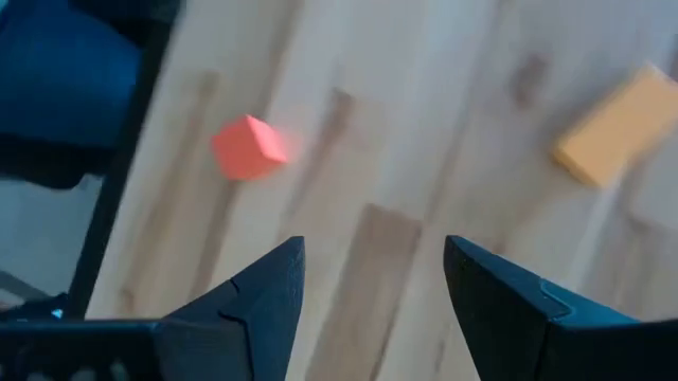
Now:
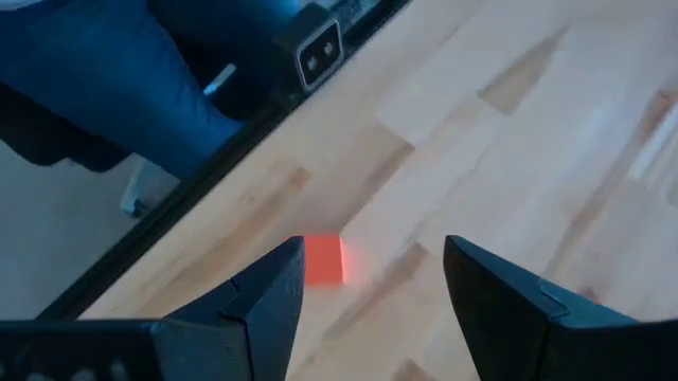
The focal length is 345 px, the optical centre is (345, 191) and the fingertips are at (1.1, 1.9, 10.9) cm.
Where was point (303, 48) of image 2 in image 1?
out of view
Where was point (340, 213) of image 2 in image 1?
[258, 95]
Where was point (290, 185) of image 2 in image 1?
[205, 95]
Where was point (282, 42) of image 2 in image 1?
out of view
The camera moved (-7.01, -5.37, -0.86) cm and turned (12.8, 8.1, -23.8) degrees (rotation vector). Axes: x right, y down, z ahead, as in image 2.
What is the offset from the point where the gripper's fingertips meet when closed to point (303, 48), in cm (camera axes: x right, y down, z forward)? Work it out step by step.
Match in image 1: out of view, so can't triangulate
Depth by eye ≈ 23.3 cm
Right of the camera = (x - centre x) · depth / focal length = (303 - 345) · 23.3 / 345 = -2.8 cm
Down from the camera = (y - centre y) · depth / focal length = (48 - 191) · 23.3 / 345 = -9.7 cm
Offset = (right, down, depth) - fingertips = (-2.8, -9.7, 23.3) - (1.1, 1.9, 10.9) = (-3.9, -11.6, 12.4) cm
Is that point where the fingertips would close? no
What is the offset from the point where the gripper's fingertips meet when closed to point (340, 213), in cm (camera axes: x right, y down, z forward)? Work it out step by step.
Match in image 1: (258, 95)
Lens distortion: small
Without the rotation = (258, 95) rotated by (-12.8, -8.1, 23.8) degrees = (242, 134)
Parallax in x = 242 - 340 = -98 px
Pixels from centre = 242 - 345 = -103 px
Depth = (focal length · move right - pixels from centre · move ahead) / parallax = (345 · (-7.01) - (-103) · (-0.86)) / (-98) = (-2418.45 - 88.58) / (-98) = -2507.03 / (-98) = 25.6 cm
Right of the camera = (x - centre x) · depth / focal length = (340 - 345) · 25.6 / 345 = -0.4 cm
Down from the camera = (y - centre y) · depth / focal length = (213 - 191) · 25.6 / 345 = 1.6 cm
Offset = (right, down, depth) - fingertips = (-0.4, 1.6, 25.6) - (1.1, 1.9, 10.9) = (-1.5, -0.3, 14.7) cm
Is that point where the fingertips would close? no
